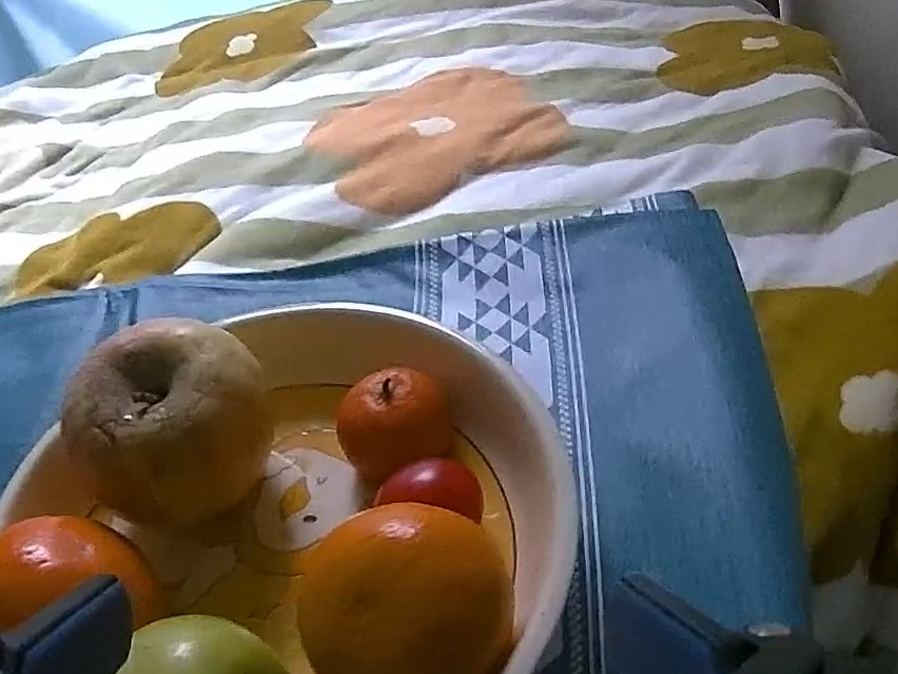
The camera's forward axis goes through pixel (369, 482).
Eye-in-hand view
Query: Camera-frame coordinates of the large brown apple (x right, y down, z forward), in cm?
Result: (-6.3, 0.4, 24.3)
